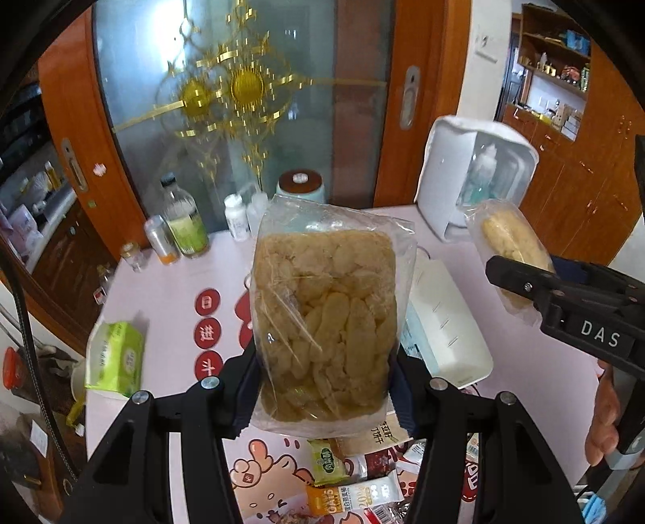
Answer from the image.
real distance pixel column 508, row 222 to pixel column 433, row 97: 19 inches
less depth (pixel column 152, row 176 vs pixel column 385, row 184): Pixel column 152, row 176
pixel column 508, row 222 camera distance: 5 inches
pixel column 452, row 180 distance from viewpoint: 17 inches
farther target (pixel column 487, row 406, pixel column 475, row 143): Pixel column 475, row 143
